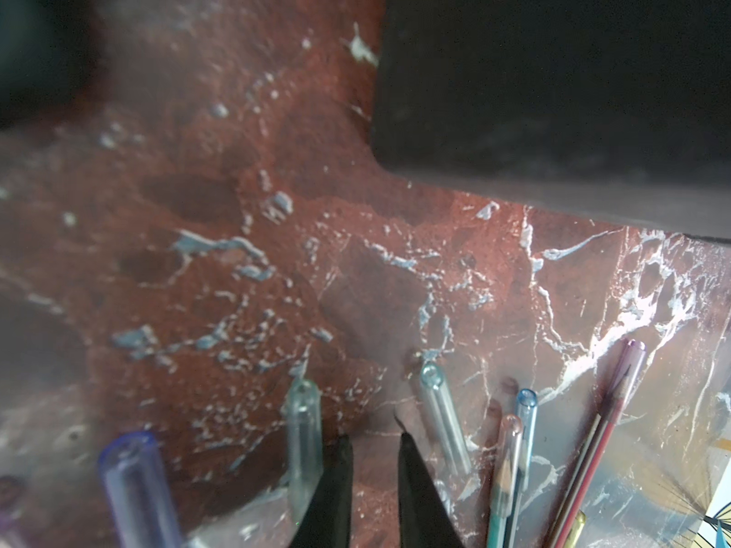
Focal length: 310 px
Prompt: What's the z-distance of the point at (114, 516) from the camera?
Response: 7 cm

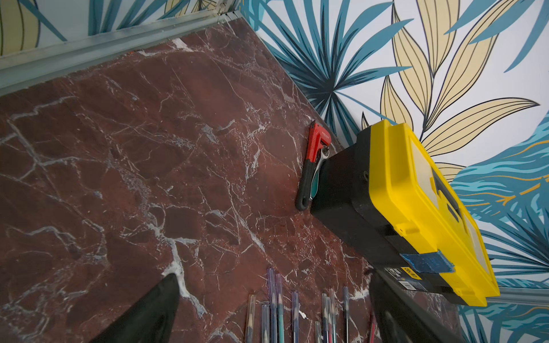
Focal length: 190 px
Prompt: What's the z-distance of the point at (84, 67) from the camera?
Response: 22 cm

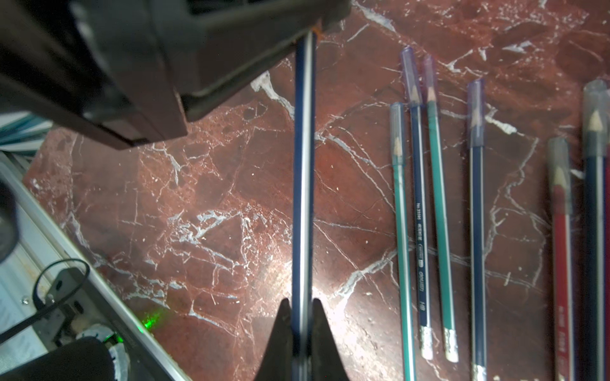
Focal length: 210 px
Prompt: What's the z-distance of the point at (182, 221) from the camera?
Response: 21 cm

